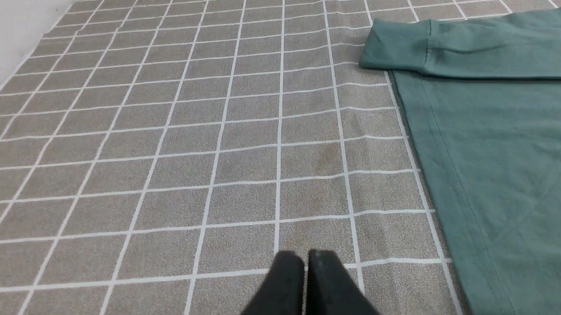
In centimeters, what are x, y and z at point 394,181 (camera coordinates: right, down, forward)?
(7.6, 1.6, 33.4)

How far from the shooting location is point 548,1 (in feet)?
1.731

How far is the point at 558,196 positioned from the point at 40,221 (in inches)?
13.10

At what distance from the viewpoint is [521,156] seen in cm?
33.8

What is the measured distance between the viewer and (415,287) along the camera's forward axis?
0.871 feet

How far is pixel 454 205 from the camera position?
31.0 centimetres

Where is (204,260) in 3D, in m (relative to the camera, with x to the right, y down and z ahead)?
(-0.045, 0.061, 0.296)

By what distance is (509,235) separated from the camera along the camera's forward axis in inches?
11.27

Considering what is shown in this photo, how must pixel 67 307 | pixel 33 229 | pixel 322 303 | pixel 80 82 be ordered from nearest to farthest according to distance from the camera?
pixel 322 303, pixel 67 307, pixel 33 229, pixel 80 82

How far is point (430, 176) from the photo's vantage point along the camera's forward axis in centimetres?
33.3

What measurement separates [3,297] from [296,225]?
17.3cm

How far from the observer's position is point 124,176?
1.209 feet

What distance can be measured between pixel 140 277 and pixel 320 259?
20.9 cm

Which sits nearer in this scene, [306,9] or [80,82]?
[80,82]

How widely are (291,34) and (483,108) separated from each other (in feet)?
0.736

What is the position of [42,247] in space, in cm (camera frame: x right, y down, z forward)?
(-14.9, 5.7, 32.0)

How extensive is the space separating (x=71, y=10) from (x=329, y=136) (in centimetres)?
44.1

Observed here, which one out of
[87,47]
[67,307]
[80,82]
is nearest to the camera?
[67,307]

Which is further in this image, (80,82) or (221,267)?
(80,82)

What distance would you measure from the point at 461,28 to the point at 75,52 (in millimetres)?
400

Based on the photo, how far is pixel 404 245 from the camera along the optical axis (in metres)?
0.289

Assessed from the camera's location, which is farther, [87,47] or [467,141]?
[87,47]

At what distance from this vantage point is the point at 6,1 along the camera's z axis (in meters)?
0.701
